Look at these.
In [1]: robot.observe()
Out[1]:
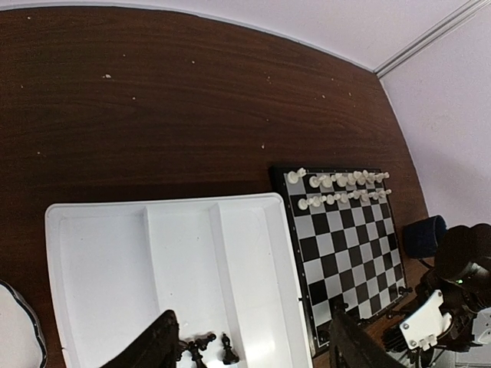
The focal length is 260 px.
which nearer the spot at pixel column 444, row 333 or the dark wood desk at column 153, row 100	spot at pixel column 444, row 333
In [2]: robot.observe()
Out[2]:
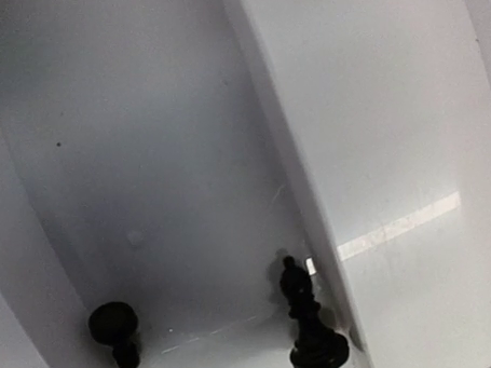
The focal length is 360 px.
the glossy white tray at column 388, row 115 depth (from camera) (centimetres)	10.4
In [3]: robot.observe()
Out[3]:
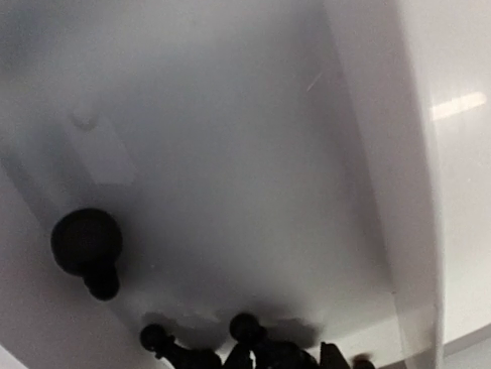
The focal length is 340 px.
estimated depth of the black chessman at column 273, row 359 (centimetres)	8.7
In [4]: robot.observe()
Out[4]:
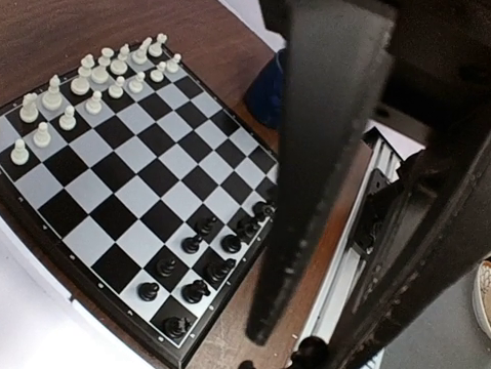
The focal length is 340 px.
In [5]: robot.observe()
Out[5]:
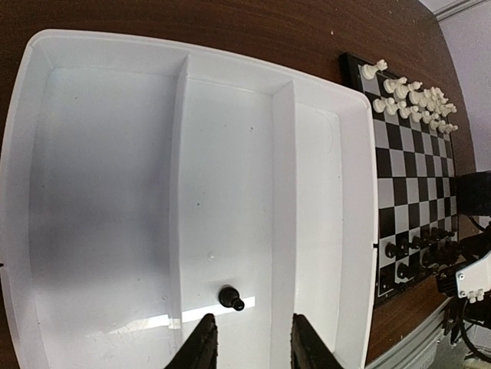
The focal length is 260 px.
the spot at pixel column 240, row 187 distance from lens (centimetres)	19.1
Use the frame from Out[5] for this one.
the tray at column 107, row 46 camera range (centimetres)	12.5
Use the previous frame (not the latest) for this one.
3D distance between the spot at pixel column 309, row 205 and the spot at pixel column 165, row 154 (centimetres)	29.4
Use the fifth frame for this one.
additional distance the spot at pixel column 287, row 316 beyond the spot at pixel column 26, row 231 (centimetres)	6.3
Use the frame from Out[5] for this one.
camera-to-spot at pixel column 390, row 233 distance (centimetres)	25.2
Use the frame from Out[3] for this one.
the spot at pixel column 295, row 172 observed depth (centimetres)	6.7
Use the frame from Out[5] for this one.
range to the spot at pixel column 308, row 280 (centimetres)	21.4
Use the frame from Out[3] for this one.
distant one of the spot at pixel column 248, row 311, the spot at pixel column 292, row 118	spot at pixel column 248, row 311
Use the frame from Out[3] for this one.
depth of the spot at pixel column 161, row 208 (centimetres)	7.1
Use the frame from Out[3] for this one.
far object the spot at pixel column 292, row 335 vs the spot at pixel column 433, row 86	spot at pixel column 292, row 335
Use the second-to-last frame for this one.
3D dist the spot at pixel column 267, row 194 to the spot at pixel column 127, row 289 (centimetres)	19.5
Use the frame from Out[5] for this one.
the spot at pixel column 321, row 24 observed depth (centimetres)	25.3
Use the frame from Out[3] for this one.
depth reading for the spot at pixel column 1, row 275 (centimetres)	6.1
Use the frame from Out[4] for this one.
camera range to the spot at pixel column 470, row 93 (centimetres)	6.3
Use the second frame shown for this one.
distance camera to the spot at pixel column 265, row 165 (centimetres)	10.4
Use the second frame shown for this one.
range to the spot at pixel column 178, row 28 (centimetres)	9.7
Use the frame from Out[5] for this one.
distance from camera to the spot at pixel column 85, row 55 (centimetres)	12.9
